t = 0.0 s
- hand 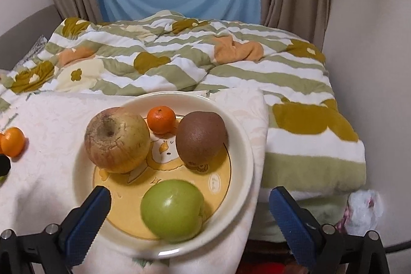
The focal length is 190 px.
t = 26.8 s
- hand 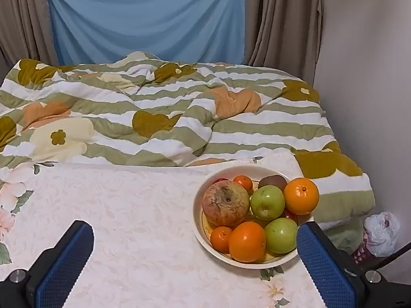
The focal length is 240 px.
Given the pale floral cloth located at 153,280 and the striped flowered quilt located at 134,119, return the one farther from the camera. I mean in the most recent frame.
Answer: the striped flowered quilt
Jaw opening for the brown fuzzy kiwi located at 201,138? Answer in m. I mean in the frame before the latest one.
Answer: about 0.054 m
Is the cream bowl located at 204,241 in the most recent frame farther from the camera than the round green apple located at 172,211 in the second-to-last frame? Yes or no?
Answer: yes
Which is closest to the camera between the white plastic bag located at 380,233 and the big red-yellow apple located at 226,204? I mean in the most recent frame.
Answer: the big red-yellow apple
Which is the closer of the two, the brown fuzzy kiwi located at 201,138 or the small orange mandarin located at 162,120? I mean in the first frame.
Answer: the brown fuzzy kiwi
